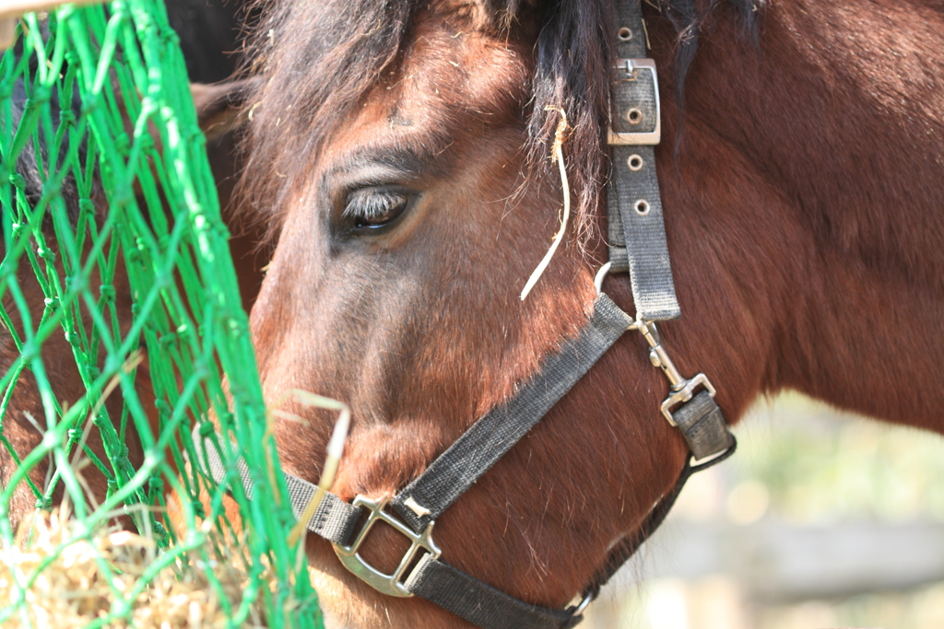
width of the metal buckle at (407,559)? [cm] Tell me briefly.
5.6 cm
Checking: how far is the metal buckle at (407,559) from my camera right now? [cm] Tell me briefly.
Roughly 67.7 cm from the viewpoint.
